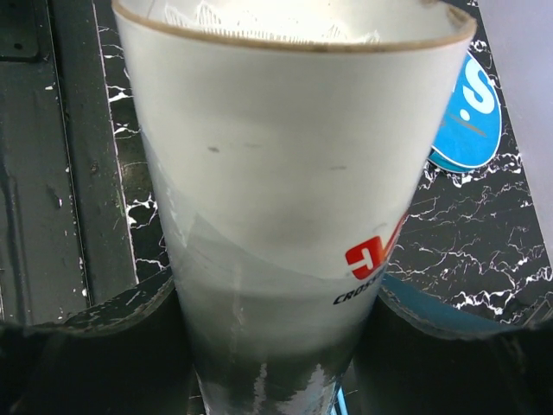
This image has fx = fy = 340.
front-most of the point at (x=293, y=372), the point at (x=22, y=308): the point at (x=293, y=372)
front-most of the point at (x=441, y=287), the point at (x=136, y=339): the point at (x=136, y=339)
front-most of the point at (x=110, y=48), the point at (x=321, y=280): the point at (x=321, y=280)
the point at (x=127, y=167) observed depth: 335 mm
